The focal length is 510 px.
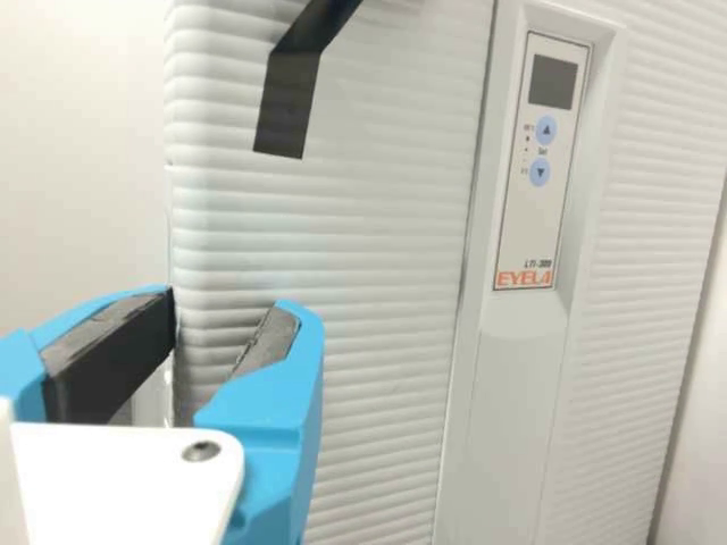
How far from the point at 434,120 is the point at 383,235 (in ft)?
0.11

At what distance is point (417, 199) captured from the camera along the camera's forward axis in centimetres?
14.1

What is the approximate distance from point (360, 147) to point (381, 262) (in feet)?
0.10

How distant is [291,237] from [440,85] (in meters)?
0.06

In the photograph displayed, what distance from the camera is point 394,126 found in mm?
133

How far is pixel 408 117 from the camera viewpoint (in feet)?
0.44

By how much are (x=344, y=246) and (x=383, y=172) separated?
22mm

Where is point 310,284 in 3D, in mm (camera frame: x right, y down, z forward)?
(-13, 3, 132)

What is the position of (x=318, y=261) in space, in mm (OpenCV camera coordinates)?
(-11, -3, 131)

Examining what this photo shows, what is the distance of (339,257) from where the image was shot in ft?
0.44

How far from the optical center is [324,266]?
132mm

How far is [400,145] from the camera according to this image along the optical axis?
0.443 feet

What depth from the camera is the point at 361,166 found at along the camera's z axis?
13.1 cm

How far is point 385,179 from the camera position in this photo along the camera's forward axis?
0.14 metres

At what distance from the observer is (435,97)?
137 mm

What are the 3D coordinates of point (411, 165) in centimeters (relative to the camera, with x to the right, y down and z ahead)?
(1.3, -2.9, 13.8)
